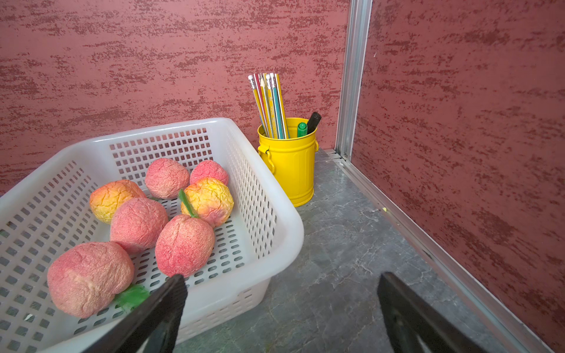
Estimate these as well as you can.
Input: Give the straight-line distance between the white perforated basket at (159, 129) and the tool tip. Report lengths in centimetres. Leave out the unit.
Output: 35.8
